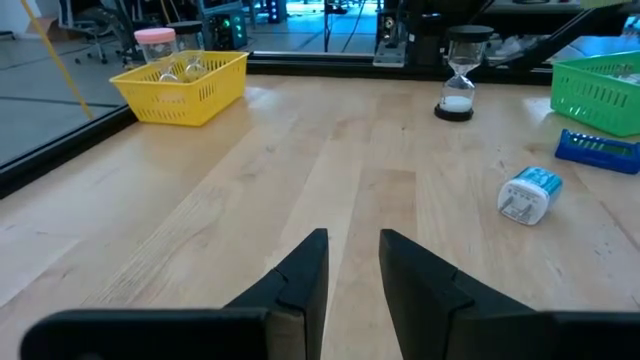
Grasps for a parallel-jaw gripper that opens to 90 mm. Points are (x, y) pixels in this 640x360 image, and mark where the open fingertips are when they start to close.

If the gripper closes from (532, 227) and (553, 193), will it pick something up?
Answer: Yes

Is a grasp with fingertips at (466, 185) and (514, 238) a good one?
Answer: No

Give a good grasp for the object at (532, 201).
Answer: [[496, 189], [565, 220]]

